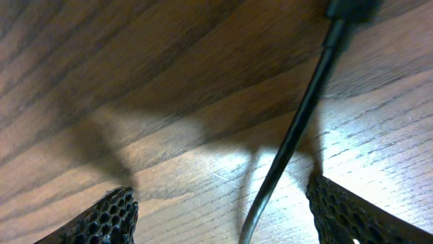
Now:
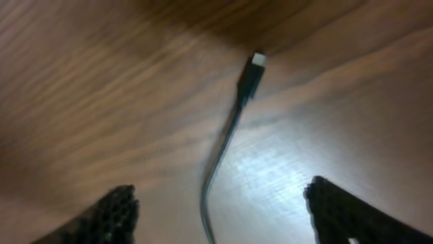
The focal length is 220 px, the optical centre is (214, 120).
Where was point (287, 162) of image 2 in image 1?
[408, 159]
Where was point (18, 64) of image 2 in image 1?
out of view
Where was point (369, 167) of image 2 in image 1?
out of view
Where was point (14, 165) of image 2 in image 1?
out of view
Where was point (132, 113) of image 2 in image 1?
[85, 92]
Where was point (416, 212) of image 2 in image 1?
out of view
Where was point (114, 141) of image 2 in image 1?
[64, 148]
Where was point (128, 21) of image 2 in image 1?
out of view
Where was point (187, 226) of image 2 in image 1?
out of view
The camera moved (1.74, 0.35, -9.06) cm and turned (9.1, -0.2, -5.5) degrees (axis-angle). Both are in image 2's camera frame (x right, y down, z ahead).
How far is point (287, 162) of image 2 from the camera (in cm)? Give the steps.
Same point in image 1: (408, 159)
Lens distortion: small
Without the rotation = (408, 159) rotated by (-9.1, 0.2, 5.5) degrees = (412, 216)
Disparity in x = 412 - 287 = 125 px
Pixels from centre = 412 - 214 = 198 px
Depth = (focal length × move right - pixels from centre × move ahead) / disparity = (220 × 1.74 - 198 × (-9.06)) / 125 = (382.8 - (-1793.88)) / 125 = 2176.68 / 125 = 17.4 cm
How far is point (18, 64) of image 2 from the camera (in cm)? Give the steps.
Same point in image 1: out of view, so can't triangulate
Depth ≈ 16.8 cm
